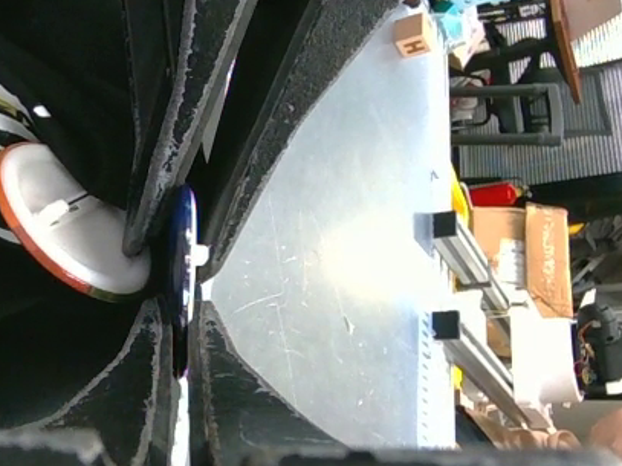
Operator: Identify whichever of the surface at (193,361) and the surface at (385,419) lies farther from the camera.
Robot: I'd go with the surface at (385,419).
Operator: Identify whichever of the surface at (517,425) and the surface at (237,442) lies farther from the camera.
Robot: I'd go with the surface at (517,425).
Operator: Identify whichever of the surface at (133,272) and the surface at (283,393) lies farther from the camera.
Robot: I'd go with the surface at (283,393).
Operator: Find the distance between the surface at (430,440) and the camera.
Robot: 63.5 cm or so.
Operator: I'd like to know the distance between the surface at (193,361) and the surface at (133,272).
Robot: Estimated: 4.2 cm.
